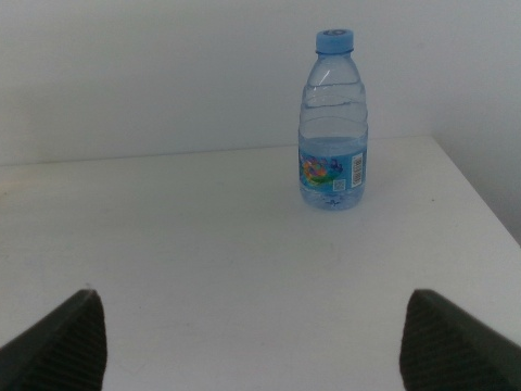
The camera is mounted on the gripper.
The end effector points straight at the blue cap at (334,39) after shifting 8.6cm to the right and 5.4cm up.
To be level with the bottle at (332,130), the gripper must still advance 34.6cm.
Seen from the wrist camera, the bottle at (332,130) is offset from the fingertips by 9.0cm to the right.
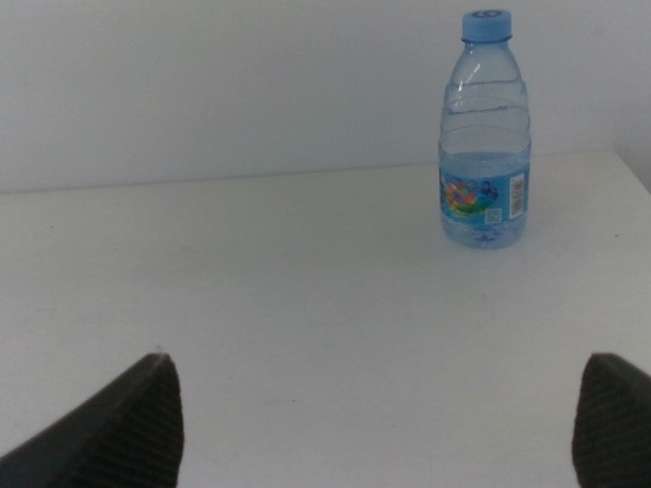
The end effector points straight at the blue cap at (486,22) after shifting 8.5cm to the right and 5.4cm up.
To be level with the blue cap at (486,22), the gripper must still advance 34.8cm.
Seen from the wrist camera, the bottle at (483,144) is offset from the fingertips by 9.0cm to the right.
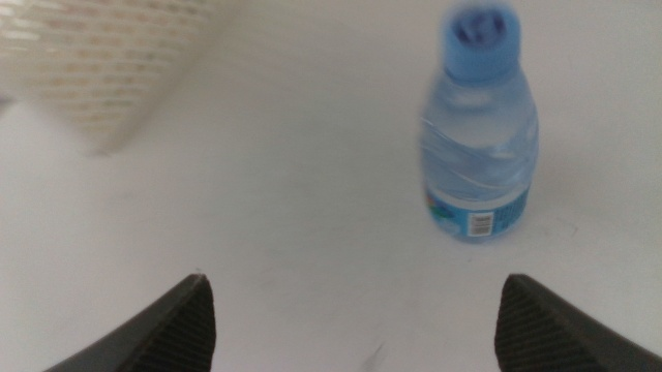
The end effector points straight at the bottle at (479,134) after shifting 6.4cm to the right and 1.9cm up.
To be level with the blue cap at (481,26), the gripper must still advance 10.1cm.
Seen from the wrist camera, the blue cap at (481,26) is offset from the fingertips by 5.4cm to the right.
